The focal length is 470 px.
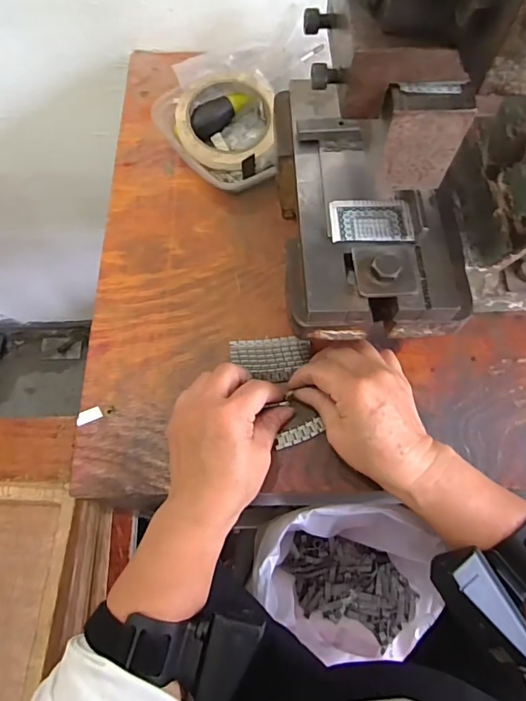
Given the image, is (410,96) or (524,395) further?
(524,395)

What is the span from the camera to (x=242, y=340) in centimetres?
40.6

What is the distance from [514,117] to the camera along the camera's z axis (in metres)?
0.34

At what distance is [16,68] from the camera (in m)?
0.57

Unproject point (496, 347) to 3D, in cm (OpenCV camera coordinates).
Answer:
(20.5, -0.3, 41.1)

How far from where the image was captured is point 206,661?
29.4 cm

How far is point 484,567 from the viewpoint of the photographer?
0.961ft

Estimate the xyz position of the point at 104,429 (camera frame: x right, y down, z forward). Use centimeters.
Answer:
(-12.7, 6.3, 37.5)

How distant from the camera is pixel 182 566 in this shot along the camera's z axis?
29.9 cm

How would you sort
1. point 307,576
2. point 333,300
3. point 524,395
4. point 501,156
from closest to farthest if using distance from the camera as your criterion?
point 333,300 < point 501,156 < point 524,395 < point 307,576

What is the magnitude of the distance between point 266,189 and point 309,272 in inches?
7.00

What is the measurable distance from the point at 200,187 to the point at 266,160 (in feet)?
0.24

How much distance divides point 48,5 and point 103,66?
0.08 meters

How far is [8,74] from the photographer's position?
583 millimetres

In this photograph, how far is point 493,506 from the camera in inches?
12.17

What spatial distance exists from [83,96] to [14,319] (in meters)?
0.73

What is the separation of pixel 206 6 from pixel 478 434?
1.704ft

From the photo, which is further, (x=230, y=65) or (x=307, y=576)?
(x=307, y=576)

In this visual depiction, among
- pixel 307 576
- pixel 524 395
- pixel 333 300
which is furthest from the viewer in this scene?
pixel 307 576

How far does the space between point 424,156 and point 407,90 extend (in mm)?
40

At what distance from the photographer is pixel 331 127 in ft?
1.17

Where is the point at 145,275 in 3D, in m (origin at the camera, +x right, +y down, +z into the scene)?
(-0.108, -0.069, 0.433)

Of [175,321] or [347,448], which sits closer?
[347,448]
